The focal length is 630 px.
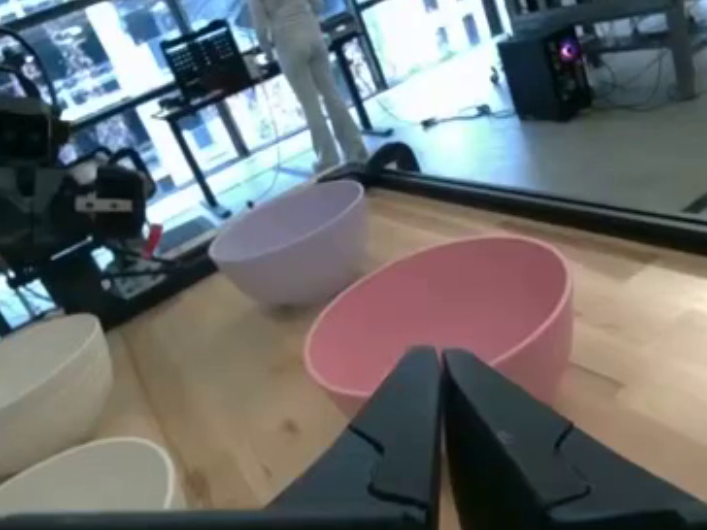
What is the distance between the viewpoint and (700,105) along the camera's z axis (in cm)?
288.4

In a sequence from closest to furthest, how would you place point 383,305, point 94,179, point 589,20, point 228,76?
point 383,305 < point 94,179 < point 589,20 < point 228,76

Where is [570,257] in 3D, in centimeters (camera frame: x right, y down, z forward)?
(16.6, -0.6, 47.2)

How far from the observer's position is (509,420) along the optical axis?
0.076m

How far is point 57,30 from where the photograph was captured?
4.313m

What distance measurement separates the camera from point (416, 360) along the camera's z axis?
0.098 meters

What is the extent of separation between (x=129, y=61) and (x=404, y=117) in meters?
1.963

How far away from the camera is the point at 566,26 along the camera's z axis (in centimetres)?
335.6

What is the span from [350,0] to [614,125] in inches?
94.01

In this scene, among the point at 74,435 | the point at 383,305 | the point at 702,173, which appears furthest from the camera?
the point at 702,173

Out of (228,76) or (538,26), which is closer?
(538,26)

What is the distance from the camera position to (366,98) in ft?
16.135

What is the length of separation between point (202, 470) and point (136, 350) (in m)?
0.258

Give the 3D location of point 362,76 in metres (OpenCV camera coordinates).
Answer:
(0.076, -1.456, 4.884)

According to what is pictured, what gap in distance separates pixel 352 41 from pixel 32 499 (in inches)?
185.39

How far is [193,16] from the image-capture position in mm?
4507

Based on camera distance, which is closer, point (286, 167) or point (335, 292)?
point (335, 292)

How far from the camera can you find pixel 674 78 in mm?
3346

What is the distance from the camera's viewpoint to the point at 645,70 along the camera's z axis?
11.725 feet

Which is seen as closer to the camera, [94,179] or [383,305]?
[383,305]

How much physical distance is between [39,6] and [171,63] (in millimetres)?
958

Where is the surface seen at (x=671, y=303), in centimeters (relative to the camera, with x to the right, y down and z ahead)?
(19.7, 2.4, 37.7)

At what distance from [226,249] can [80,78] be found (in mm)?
4352
